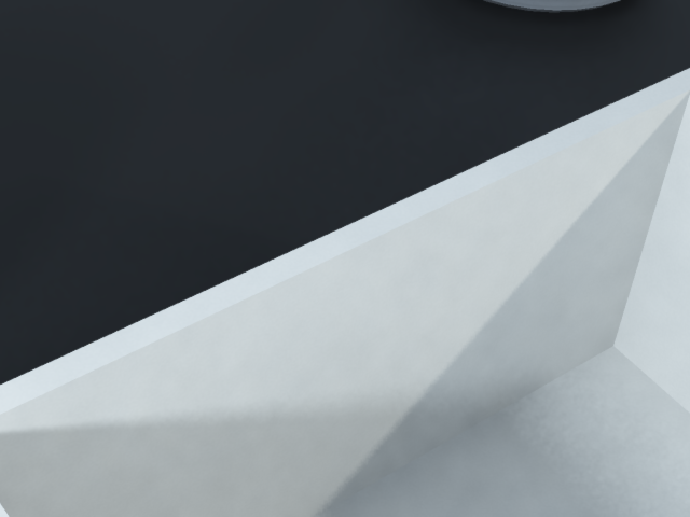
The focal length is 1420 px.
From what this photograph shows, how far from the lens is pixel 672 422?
1.616 ft

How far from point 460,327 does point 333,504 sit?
72 mm

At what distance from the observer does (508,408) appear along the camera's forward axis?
1.613 ft

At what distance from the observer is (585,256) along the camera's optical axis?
18.12 inches

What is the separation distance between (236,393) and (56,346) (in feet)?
0.459

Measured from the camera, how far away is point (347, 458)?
443mm

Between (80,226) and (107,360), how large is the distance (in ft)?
0.702

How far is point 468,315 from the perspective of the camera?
43.5 cm

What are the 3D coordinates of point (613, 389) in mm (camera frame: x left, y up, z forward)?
(-95, -46, 502)

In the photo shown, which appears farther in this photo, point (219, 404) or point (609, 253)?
point (609, 253)

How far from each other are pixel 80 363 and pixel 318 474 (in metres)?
0.121

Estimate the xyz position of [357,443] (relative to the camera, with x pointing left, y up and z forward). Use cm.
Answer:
(-0.4, -5.7, 44.1)

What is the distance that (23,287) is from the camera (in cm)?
52.1

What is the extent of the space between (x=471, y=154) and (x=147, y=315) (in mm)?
161

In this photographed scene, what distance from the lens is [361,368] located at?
0.415m

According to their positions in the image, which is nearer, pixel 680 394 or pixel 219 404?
pixel 219 404

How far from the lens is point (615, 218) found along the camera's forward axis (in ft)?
1.497

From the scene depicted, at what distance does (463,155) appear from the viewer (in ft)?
1.946

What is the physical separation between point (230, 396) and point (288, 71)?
10.75 inches

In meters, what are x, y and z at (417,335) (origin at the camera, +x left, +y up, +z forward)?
(-0.022, -0.023, 0.423)
